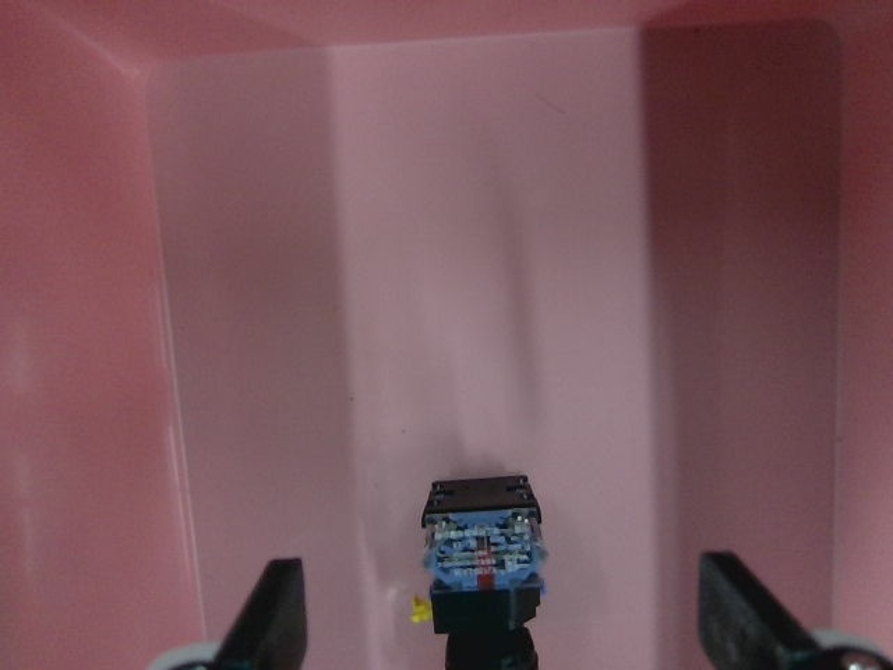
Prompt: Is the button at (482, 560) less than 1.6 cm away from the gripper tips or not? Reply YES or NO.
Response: NO

